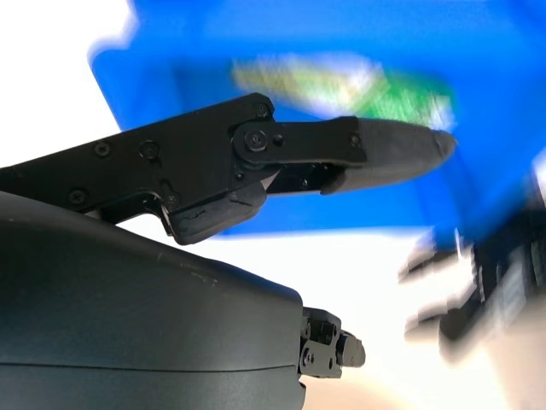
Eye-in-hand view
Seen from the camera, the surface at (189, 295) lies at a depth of 7 centimeters.
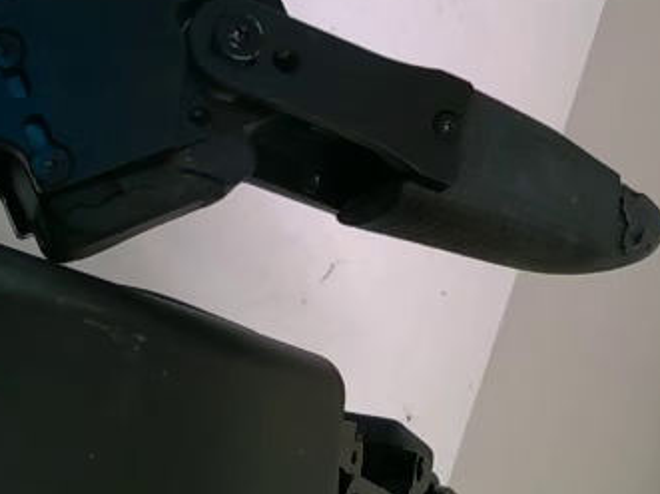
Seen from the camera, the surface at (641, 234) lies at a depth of 11 centimeters.
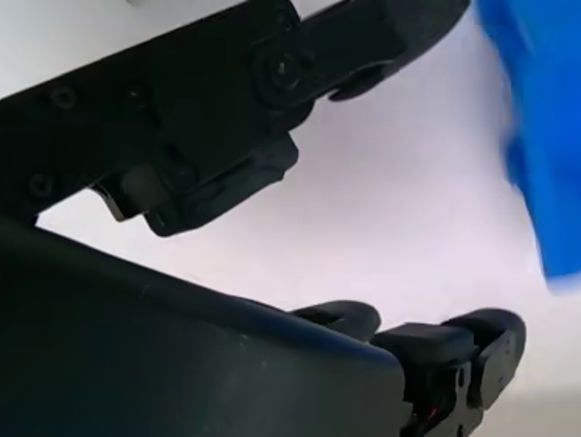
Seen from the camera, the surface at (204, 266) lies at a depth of 39 centimeters.
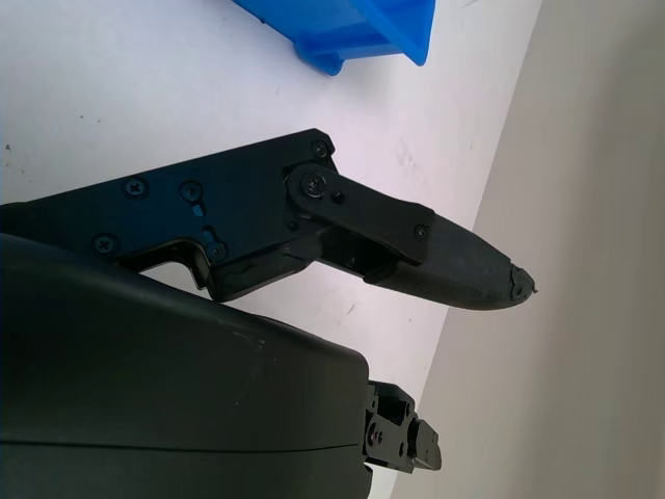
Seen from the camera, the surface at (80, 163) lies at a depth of 17 centimeters.
